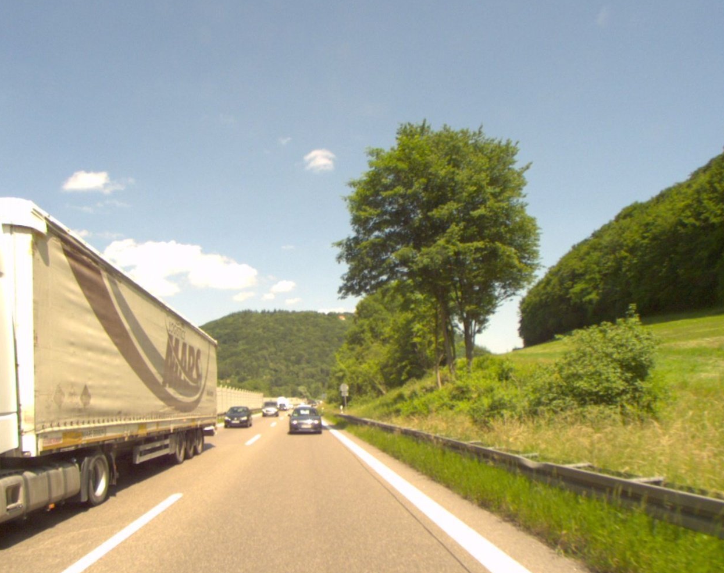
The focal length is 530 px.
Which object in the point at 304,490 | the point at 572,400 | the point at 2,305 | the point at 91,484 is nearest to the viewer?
the point at 2,305

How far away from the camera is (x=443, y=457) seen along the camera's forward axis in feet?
32.5

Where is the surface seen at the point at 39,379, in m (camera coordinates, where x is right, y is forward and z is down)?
(-3.99, 6.05, 1.10)

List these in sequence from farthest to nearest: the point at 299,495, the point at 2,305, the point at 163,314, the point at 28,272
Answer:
1. the point at 163,314
2. the point at 299,495
3. the point at 28,272
4. the point at 2,305

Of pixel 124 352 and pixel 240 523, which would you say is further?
pixel 124 352

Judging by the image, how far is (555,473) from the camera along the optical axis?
678cm

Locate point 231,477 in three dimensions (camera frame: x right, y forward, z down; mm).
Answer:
(-2996, 11260, 4298)

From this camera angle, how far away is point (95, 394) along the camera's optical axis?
25.2 ft

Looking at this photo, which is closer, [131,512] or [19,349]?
[19,349]

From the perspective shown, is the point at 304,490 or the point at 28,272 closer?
the point at 28,272

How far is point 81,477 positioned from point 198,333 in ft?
29.4

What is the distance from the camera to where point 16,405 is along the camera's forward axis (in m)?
5.64

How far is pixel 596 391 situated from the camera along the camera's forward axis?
14969mm

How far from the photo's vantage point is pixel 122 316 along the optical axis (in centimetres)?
920

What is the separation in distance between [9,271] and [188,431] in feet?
29.4

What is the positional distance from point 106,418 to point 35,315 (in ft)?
8.66

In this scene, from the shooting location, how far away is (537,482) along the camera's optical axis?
274 inches

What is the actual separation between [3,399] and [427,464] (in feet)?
25.8

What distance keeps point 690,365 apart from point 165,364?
26118mm

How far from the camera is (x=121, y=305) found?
925 centimetres

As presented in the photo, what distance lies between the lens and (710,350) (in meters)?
30.8

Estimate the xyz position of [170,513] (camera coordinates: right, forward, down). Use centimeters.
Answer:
(-301, 751, 350)

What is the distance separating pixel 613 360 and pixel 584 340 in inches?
40.3
